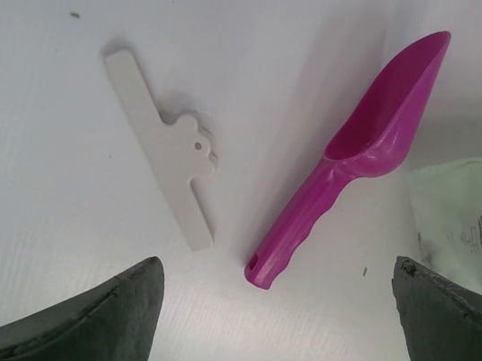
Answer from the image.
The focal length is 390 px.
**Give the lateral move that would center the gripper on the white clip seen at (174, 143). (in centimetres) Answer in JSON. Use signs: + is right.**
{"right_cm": -7.3}

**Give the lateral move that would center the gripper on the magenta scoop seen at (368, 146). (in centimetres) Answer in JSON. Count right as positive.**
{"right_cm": 6.2}

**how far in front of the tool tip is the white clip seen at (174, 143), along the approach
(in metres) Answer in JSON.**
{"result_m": 0.132}

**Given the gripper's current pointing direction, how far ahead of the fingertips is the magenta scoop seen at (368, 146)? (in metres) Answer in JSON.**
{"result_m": 0.126}

